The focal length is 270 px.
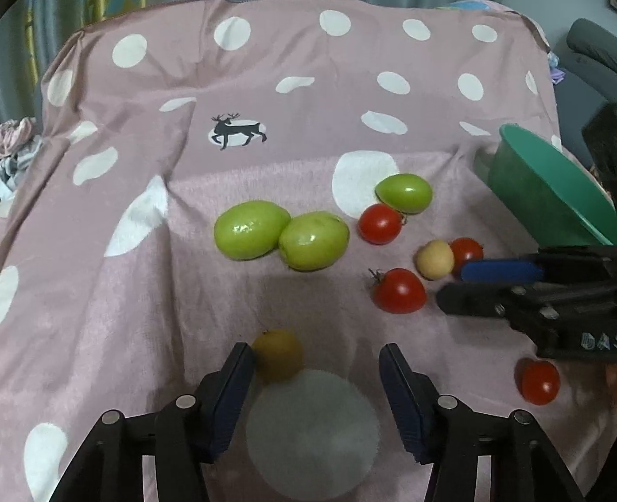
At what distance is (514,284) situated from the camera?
10.2 centimetres

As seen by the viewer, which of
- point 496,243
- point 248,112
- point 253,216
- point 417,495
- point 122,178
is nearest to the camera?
point 417,495

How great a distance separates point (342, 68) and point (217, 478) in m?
0.580

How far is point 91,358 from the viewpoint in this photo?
0.365 ft

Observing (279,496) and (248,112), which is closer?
(279,496)

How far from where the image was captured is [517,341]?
14.2 cm

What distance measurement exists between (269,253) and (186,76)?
1.367 ft

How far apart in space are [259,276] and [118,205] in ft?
0.528

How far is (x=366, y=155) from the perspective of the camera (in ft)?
0.728

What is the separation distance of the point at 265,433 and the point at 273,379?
2.8 centimetres

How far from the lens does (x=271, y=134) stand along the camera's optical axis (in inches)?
11.41

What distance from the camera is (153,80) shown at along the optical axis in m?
0.359

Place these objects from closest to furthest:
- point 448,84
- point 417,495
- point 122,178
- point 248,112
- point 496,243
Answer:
point 417,495 < point 496,243 < point 122,178 < point 248,112 < point 448,84

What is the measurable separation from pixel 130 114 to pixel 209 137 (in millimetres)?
209

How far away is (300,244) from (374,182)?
0.105 m

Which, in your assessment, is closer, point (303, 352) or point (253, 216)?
point (303, 352)

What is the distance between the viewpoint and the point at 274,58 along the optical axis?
408 mm

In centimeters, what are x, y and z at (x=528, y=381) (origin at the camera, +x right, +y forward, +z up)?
(13.7, 11.3, -7.7)

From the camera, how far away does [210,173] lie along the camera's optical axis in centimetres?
19.2

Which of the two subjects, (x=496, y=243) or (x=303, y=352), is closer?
(x=303, y=352)

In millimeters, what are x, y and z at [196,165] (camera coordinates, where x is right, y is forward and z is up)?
(-104, 231, 81)

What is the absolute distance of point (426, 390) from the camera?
2.96 inches

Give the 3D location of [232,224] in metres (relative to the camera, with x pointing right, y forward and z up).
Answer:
(-0.046, 0.161, 0.016)
